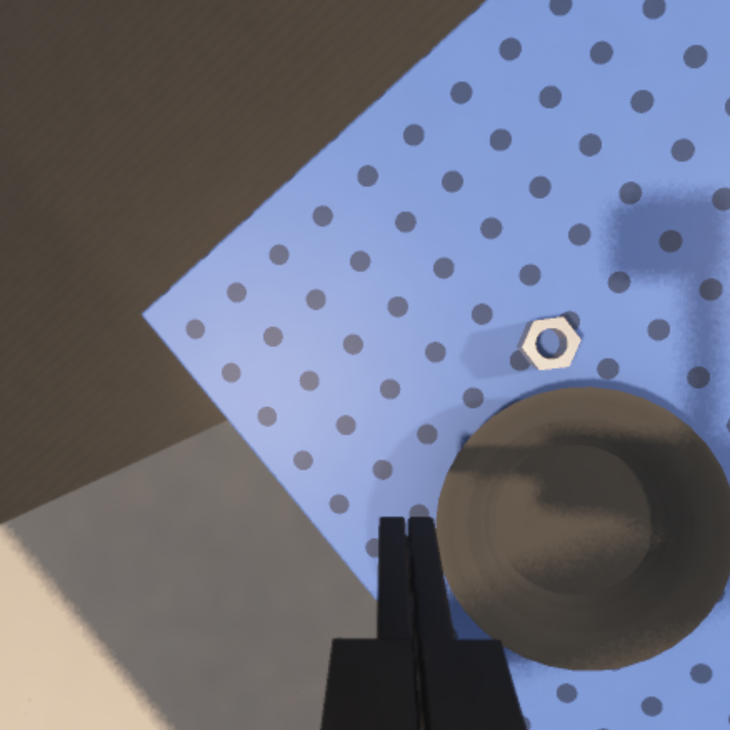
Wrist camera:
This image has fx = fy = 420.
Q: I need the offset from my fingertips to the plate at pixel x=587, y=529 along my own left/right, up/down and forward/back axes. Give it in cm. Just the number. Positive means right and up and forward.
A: [10.3, -4.6, 6.0]
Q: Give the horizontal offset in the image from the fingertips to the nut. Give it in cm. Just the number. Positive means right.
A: 8.6
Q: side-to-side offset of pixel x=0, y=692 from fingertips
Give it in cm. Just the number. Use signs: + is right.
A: -33.0
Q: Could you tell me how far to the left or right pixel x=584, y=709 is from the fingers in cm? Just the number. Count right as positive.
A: 10.5
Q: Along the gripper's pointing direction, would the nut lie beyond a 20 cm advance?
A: Nope
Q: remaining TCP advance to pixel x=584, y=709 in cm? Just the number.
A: 4.2
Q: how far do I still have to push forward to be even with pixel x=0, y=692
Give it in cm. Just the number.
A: 13.4
